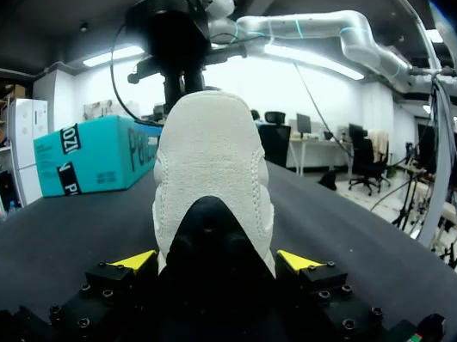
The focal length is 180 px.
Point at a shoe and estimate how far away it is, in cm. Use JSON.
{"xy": [210, 151], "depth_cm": 7.4}
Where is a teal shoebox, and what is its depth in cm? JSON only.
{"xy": [102, 154], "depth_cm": 31.7}
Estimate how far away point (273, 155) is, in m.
2.14
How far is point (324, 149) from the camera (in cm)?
343.1
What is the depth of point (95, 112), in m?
2.72
